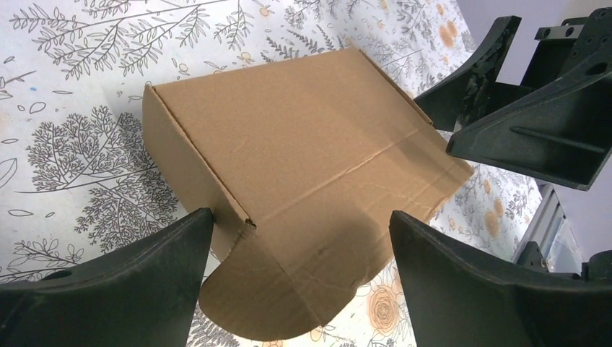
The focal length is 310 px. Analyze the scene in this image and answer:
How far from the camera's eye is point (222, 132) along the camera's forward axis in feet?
0.499

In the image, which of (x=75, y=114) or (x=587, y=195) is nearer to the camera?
(x=75, y=114)

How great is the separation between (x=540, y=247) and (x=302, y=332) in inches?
21.95

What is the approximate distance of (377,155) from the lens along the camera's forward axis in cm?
19.1

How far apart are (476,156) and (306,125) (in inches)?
4.07

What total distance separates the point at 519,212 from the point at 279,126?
0.512m

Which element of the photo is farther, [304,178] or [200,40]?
[200,40]

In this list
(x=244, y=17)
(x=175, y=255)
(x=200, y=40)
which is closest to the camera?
(x=175, y=255)

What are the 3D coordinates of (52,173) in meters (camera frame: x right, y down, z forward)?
(-0.136, -0.002, 0.163)

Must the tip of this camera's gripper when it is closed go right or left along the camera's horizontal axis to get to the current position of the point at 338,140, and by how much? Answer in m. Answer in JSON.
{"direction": "right", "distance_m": 0.021}

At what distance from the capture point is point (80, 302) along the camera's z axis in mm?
62

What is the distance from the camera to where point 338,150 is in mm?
178

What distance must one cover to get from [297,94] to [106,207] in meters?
0.129

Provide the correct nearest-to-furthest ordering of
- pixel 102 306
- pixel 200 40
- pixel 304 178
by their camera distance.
pixel 102 306
pixel 304 178
pixel 200 40

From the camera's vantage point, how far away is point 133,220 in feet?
0.591

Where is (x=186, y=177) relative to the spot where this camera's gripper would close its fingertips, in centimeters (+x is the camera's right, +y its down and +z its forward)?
(-6.0, -1.8, 1.0)

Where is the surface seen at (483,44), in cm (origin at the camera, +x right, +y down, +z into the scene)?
(15.1, -11.3, 26.3)

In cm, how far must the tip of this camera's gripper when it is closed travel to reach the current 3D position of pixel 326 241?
1.6

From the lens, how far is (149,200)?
0.188m

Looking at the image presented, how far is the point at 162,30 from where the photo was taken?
0.219 m

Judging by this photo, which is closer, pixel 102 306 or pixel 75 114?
pixel 102 306

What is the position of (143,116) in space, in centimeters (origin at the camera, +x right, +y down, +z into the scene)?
(-9.0, -3.3, 16.9)

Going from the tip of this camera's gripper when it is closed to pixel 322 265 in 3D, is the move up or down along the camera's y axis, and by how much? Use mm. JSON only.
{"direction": "down", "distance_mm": 20}

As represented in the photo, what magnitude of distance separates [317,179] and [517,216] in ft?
1.611

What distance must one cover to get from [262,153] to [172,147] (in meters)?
0.046

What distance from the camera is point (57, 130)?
0.169m

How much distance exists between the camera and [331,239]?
0.145 m
